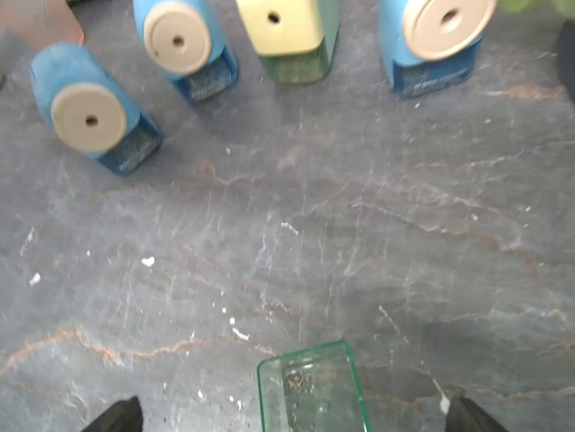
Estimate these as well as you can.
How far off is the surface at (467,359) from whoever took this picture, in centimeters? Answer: The depth is 16.2 cm.
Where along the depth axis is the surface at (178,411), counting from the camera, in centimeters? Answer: That's 19.8 cm.
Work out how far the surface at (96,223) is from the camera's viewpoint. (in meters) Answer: About 0.286 m.
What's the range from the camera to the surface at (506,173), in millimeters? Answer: About 194 mm.
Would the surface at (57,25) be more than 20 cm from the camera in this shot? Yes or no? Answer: Yes
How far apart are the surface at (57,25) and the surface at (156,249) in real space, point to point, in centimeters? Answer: Just about 31.9 cm.
